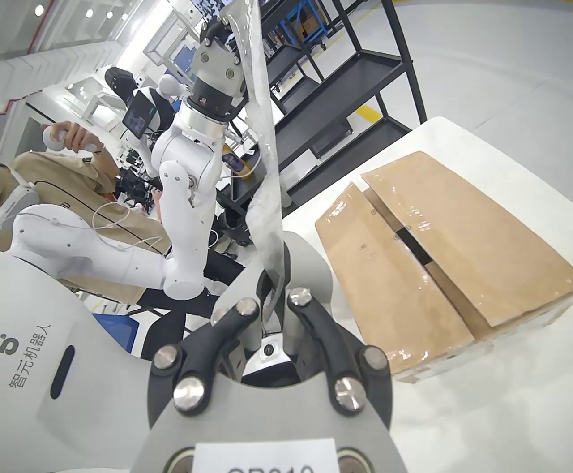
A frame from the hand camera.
distance from camera to point (73, 377)? Tell me briefly.
Depth: 0.272 m.
Looking at this photo, what's the depth of point (447, 88)? Answer in a sentence.
It's about 1.402 m away.
Is the distance from the camera to point (516, 297) smaller than the distance from the camera to point (228, 279)? Yes or no?
yes
Estimate, in the real 3D scene, the distance from point (516, 297) to point (318, 458). Answer in a sentence.
That's roughly 0.285 m.
From the camera's viewpoint, is point (318, 458) closer in than point (411, 366)? Yes or no?
yes
What depth does the camera see point (198, 346) at? Tell me briefly.
Looks like 0.068 m.
Measure the straight-line distance from point (73, 377) to point (228, 279). Tell me briefly.
~0.869 m
What distance is there between point (447, 88) and point (411, 366)? Tell me briefly.
Best guess: 1.925 m.
